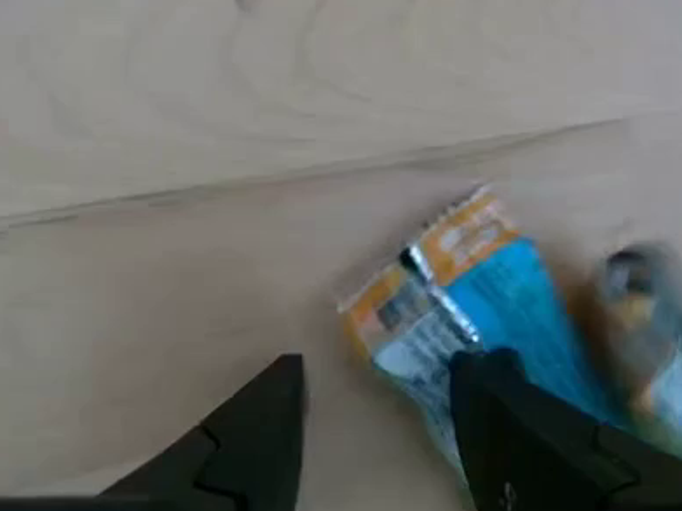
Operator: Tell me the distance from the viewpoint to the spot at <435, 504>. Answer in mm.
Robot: 116 mm
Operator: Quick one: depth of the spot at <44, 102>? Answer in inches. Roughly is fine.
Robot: 4 in
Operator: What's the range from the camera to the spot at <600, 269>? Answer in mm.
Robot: 119 mm
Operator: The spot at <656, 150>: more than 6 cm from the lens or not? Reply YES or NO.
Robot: YES
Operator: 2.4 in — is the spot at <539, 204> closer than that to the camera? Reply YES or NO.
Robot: NO
